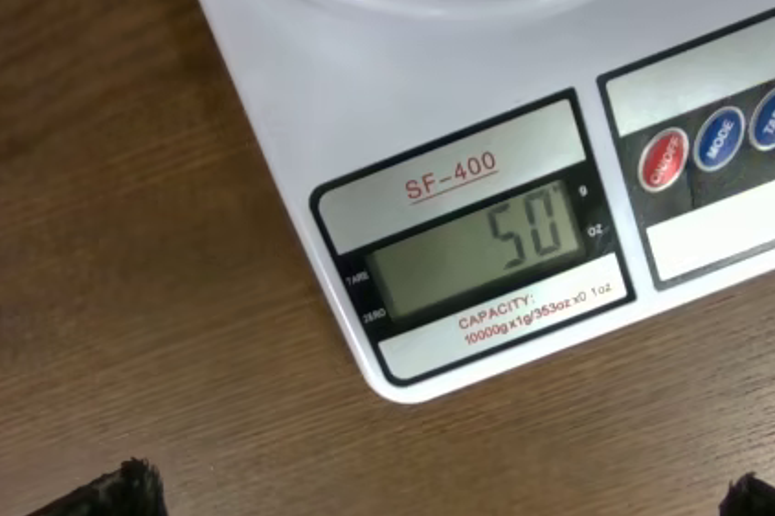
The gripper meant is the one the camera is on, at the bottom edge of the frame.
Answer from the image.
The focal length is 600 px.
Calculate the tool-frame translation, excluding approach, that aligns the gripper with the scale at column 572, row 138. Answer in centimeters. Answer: right 3.0 / up 4.3
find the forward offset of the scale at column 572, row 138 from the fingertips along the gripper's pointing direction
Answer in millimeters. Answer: 76
